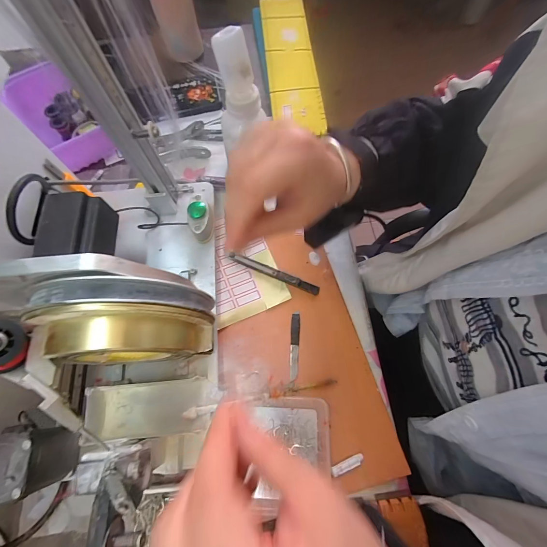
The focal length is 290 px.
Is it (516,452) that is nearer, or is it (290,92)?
(516,452)

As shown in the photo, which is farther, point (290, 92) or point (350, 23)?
point (350, 23)

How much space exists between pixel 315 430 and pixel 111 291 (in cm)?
25.6

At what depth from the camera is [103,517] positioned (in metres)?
0.181

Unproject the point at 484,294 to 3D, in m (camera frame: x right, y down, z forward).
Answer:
(0.166, 0.016, 0.224)

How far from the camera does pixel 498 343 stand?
23.0cm

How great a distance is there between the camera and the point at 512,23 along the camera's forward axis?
1.489m

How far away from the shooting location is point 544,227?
188 mm

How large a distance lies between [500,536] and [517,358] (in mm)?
120

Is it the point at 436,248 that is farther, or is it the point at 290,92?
the point at 290,92

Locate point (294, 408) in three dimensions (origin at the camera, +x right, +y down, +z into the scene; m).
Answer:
(0.023, 0.149, 0.318)

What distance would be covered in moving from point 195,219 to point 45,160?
17.1cm

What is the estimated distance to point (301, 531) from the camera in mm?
113

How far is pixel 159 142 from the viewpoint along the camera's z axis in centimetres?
45.0

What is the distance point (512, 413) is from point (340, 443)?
0.161 metres

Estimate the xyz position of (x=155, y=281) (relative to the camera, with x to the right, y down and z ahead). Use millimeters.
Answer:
(-72, 5, 176)

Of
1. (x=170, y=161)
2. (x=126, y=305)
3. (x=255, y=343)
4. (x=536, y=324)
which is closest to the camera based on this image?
(x=126, y=305)

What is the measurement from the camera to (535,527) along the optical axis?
0.212 meters

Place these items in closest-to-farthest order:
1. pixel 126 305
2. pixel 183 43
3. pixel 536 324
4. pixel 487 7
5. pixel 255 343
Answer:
pixel 126 305
pixel 536 324
pixel 255 343
pixel 183 43
pixel 487 7

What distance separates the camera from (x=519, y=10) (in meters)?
1.442

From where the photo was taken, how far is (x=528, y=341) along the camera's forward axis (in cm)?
21.1

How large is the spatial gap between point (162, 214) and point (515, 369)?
0.408m

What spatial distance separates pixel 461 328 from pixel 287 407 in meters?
0.193
